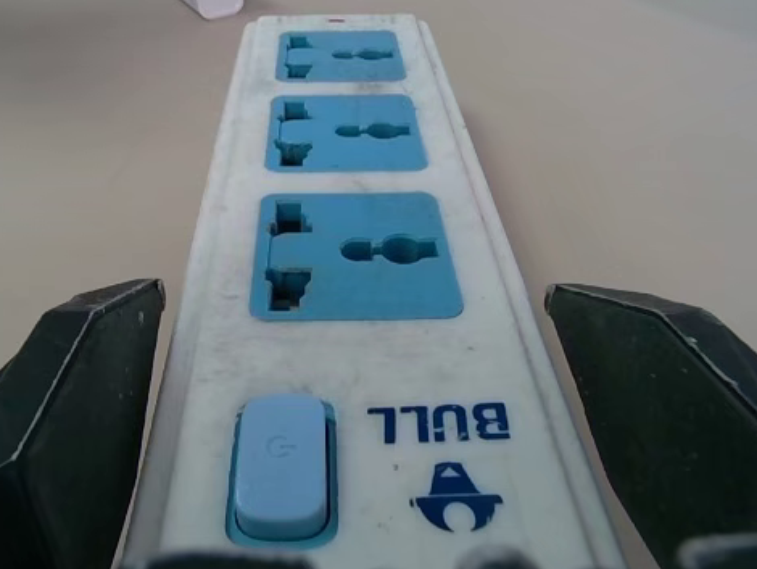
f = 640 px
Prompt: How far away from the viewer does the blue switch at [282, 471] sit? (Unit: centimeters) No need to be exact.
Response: 7

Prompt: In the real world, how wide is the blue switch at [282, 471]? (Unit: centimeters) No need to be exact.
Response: 1

